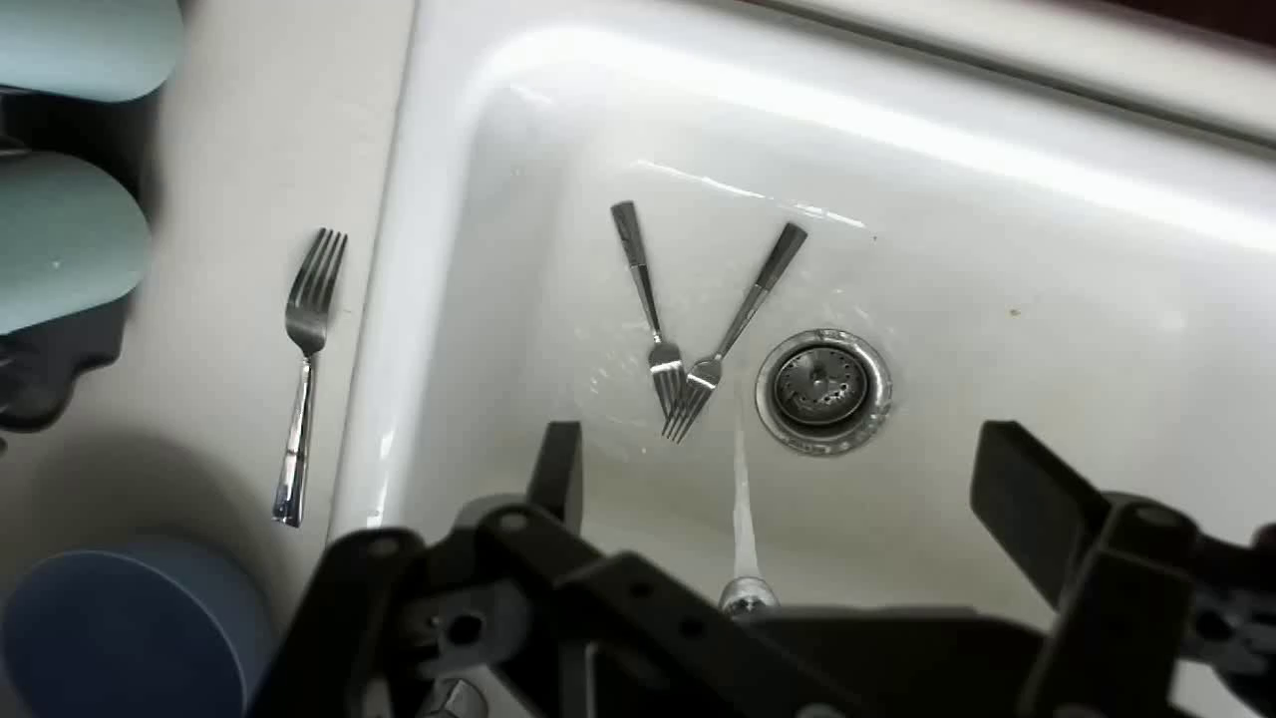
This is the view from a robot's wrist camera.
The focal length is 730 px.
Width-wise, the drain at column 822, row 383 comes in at 11 cm.
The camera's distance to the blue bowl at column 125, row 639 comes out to 53 cm.
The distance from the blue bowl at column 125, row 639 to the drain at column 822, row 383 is 56 cm.
